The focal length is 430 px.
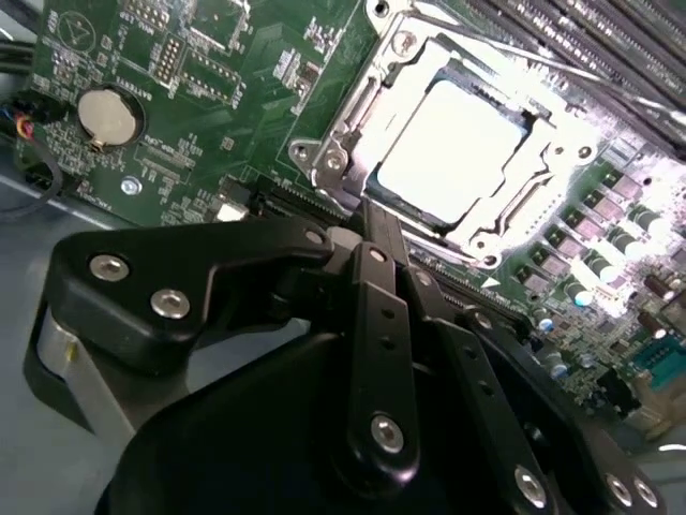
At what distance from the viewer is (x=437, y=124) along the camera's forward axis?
5.95 inches

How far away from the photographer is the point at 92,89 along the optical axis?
0.481 feet

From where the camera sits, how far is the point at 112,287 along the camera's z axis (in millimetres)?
71

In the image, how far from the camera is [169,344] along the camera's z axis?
7.0cm

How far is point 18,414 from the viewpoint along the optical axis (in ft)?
0.740

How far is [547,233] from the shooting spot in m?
0.182

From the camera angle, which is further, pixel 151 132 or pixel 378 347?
pixel 151 132

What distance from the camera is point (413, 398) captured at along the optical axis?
0.242 feet

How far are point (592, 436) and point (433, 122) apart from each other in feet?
0.351

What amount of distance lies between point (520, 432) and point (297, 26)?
0.447ft

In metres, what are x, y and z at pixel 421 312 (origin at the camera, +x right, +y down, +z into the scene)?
(0.021, 0.015, 0.109)

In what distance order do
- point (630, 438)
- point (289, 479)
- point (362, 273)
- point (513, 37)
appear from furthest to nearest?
point (630, 438)
point (513, 37)
point (362, 273)
point (289, 479)

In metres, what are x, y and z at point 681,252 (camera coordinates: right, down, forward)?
(0.151, -0.001, 0.186)

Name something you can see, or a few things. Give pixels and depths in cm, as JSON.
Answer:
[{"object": "cpu", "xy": [450, 149], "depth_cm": 15.5}, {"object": "green motherboard", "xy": [193, 63], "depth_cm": 14.8}, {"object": "coin battery", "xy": [107, 117], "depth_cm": 15.1}]

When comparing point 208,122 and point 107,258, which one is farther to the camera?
point 208,122

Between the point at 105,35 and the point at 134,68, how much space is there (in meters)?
0.013

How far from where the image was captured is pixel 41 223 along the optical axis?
0.158 metres

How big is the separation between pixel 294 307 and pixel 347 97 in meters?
0.082
